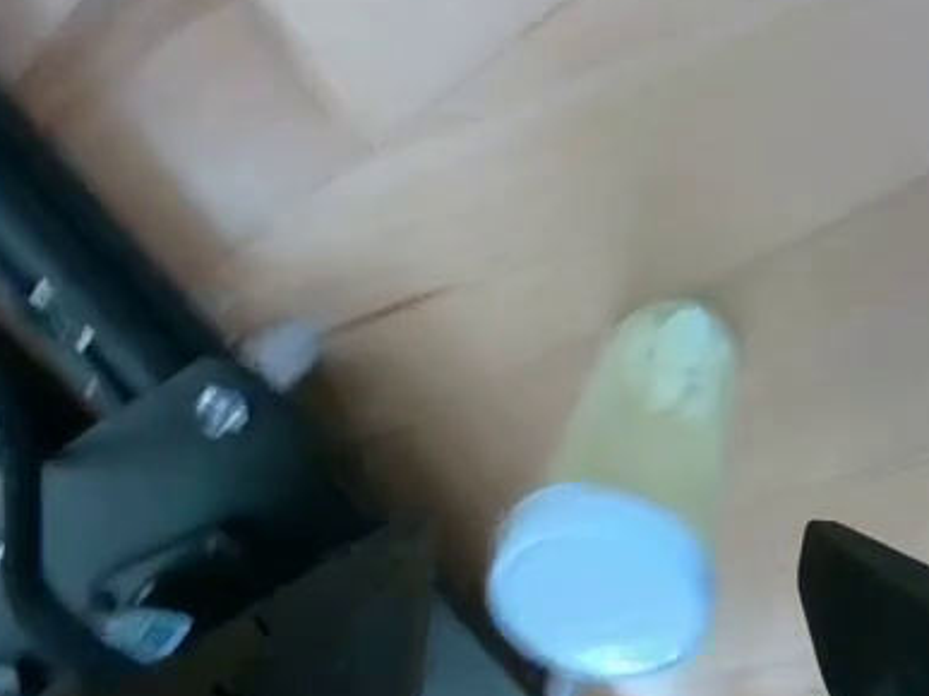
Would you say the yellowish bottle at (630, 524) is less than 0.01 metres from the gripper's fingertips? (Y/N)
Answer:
N
